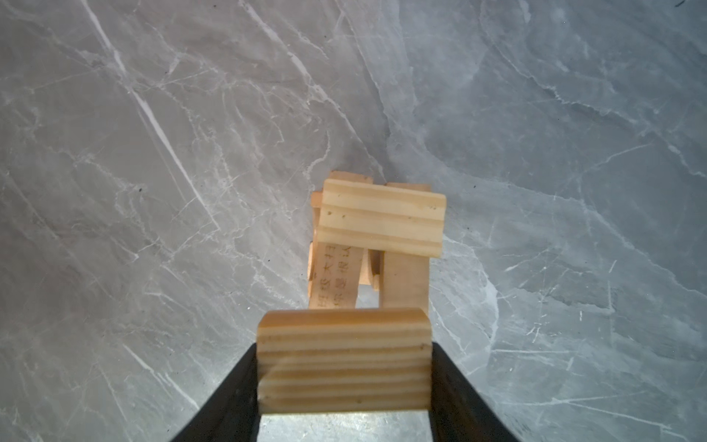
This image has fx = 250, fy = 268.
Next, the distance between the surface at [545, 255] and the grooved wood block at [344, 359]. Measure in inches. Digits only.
8.2
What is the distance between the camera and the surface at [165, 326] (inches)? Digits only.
7.9
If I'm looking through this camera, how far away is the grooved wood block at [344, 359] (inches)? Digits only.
3.3
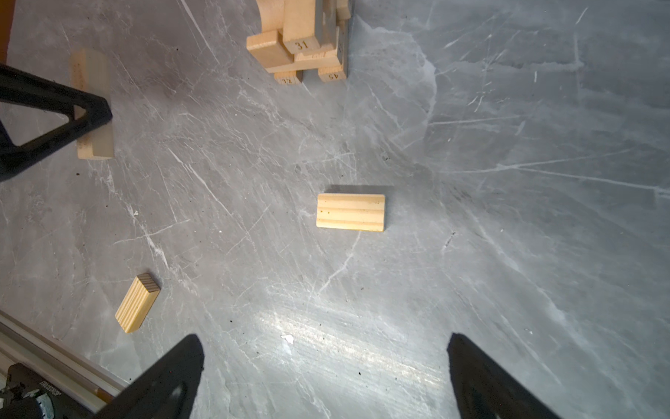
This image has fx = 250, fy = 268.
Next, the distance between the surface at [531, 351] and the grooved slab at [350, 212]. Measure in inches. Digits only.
6.4
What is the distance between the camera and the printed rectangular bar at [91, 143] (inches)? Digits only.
7.1
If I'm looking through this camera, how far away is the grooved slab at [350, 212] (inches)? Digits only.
8.5
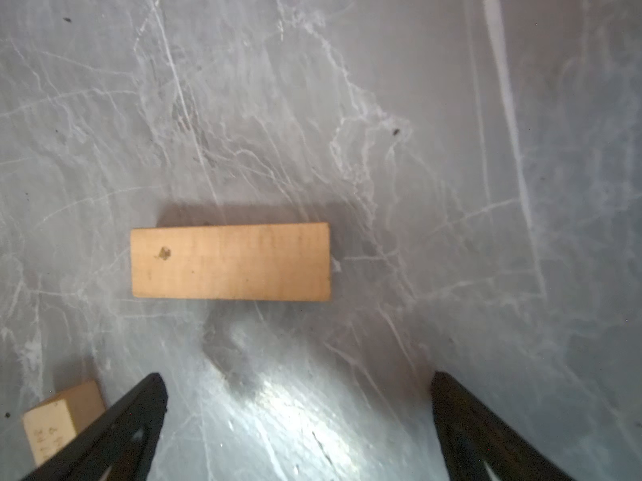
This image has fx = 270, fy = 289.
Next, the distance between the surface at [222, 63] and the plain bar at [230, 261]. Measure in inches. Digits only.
2.9
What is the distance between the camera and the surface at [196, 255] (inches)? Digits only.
3.8
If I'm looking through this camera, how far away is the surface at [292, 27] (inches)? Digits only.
4.0
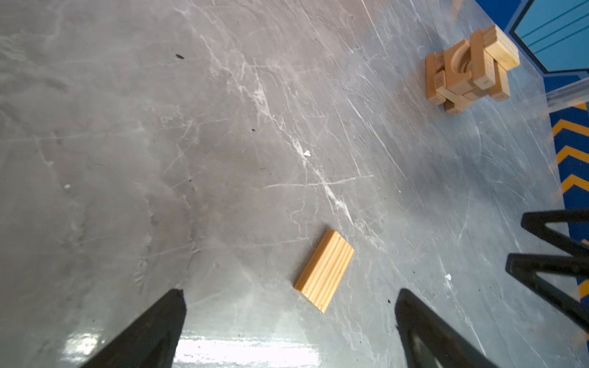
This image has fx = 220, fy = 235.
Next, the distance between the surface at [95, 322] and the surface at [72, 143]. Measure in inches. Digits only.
4.2
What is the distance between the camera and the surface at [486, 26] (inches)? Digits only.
20.1
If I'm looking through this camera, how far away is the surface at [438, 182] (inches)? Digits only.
12.7
